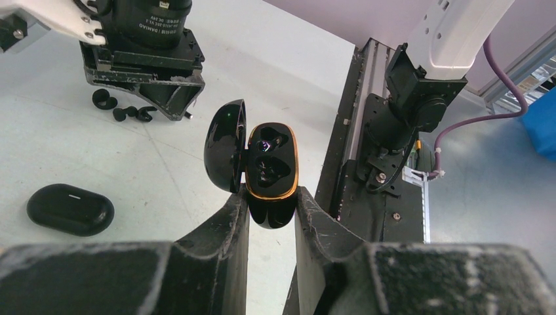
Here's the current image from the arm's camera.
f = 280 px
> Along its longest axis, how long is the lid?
0.038 m
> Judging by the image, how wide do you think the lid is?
0.016 m
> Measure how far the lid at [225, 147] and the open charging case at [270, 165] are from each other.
0.022 m
